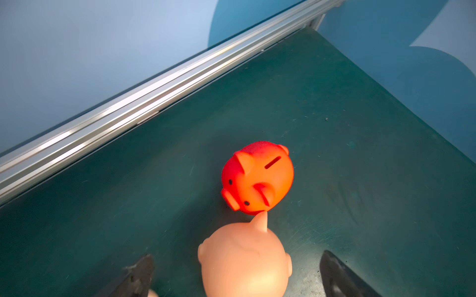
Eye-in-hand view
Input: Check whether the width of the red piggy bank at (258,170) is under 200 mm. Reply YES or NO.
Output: YES
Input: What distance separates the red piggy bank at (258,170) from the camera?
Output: About 0.221 m from the camera.
